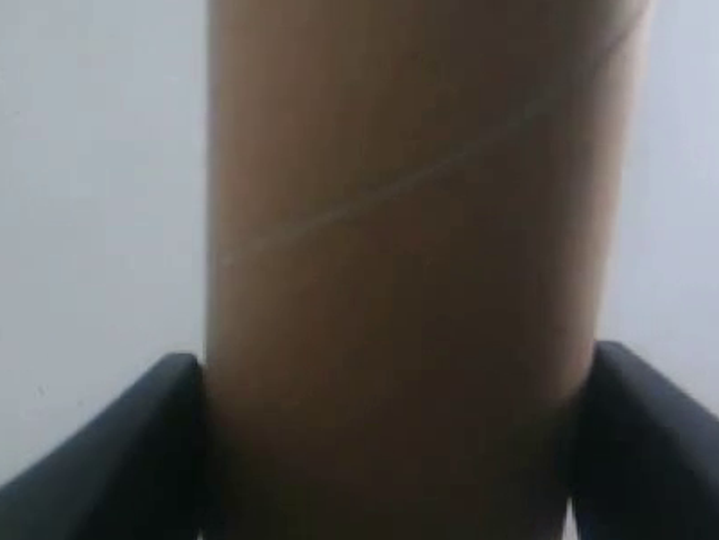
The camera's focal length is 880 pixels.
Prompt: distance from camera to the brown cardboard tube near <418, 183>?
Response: 9.0 cm

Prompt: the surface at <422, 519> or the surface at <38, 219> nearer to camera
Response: the surface at <422, 519>

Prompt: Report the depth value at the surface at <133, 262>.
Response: 43.6 cm

